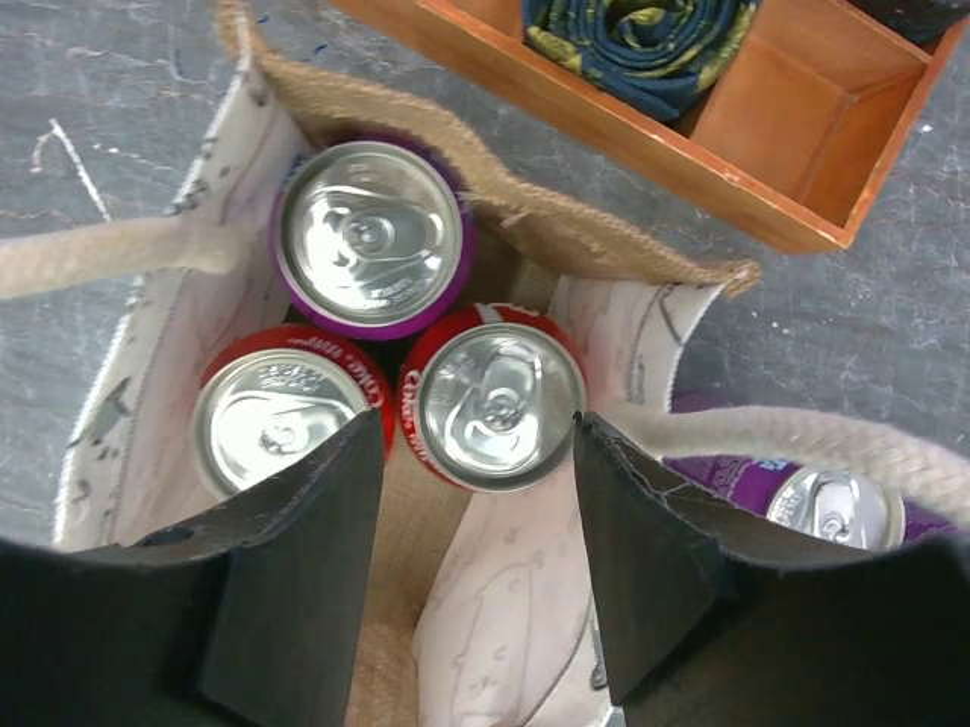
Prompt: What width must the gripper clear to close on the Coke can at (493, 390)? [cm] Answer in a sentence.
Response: The physical width of the Coke can at (493, 390) comes out to 5.9 centimetres.

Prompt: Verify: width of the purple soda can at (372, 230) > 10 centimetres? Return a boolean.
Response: False

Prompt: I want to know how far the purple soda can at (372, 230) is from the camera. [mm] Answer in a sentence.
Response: The distance from the camera to the purple soda can at (372, 230) is 172 millimetres.

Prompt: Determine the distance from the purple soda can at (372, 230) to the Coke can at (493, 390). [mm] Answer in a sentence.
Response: The Coke can at (493, 390) lies at a distance from the purple soda can at (372, 230) of about 60 millimetres.

